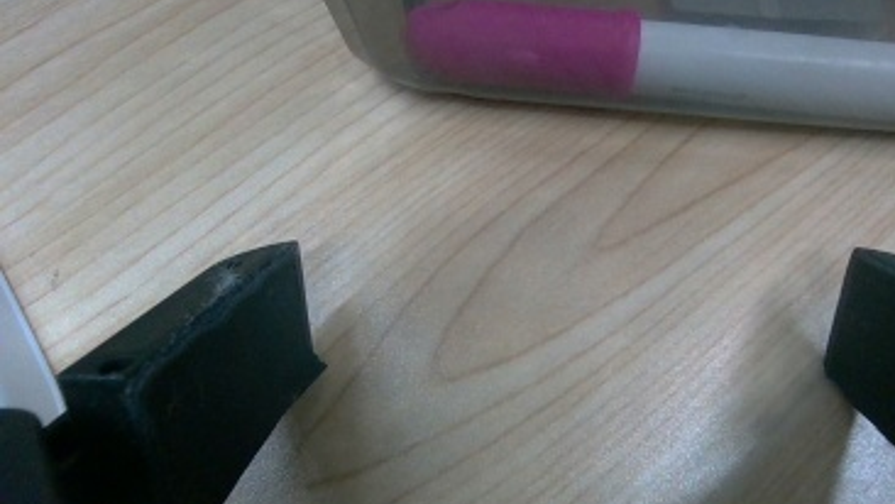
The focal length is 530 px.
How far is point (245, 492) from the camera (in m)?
0.089
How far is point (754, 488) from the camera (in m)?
0.091
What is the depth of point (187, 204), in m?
0.111
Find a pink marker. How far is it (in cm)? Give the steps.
Position in the image: (495, 45)
Endpoints: (718, 109), (726, 29)
Size in the image = sqrt((726 - 718)^2 + (109 - 29)^2) = 80 px
True size ≈ 1.6 cm
Distance from the camera = focal length * true size / size in the image = 530 * 1.6 / 80 = 10.6 cm
